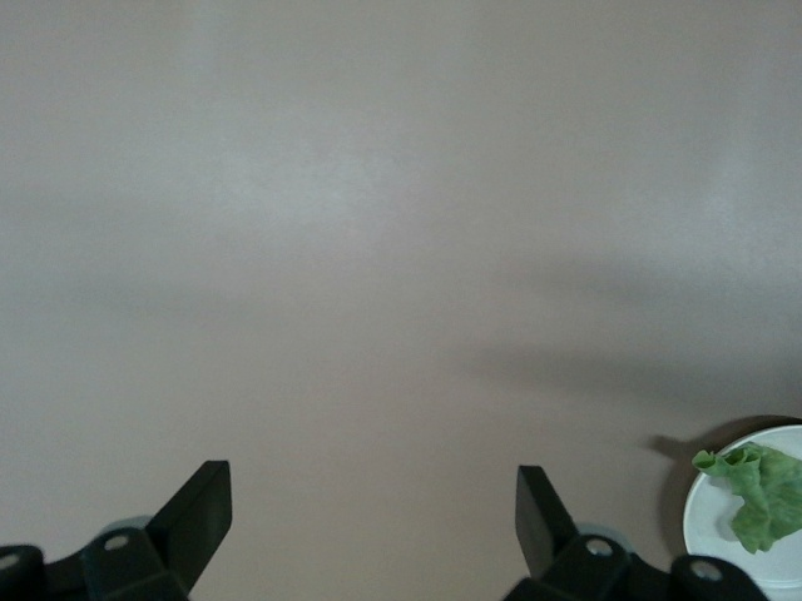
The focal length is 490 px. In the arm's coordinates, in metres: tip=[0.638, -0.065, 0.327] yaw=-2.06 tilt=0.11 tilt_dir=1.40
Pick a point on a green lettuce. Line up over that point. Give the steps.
Green lettuce: at (765, 476)
Where the gripper would land: (430, 327)
Error right in the image ~ 0.307 m
Error up in the image ~ -0.134 m
Image right, in the arm's axes = (cos(yaw), sin(yaw)) = (cos(-2.06), sin(-2.06)) = (-0.470, -0.883)
Image up, in the arm's axes = (-sin(yaw), cos(yaw)) = (0.883, -0.470)
Move = error right * image right + error up * image up = 0.307 * (-0.470, -0.883) + (-0.134) * (0.883, -0.470) = (-0.263, -0.208) m
Goal = tip + move = (0.638, -0.065) + (-0.263, -0.208) = (0.375, -0.273) m
Distance to move = sqrt((-0.263)**2 + (-0.208)**2) = 0.335 m
Lined up before moving (within 0.02 m)? 0.335 >= 0.02, so no
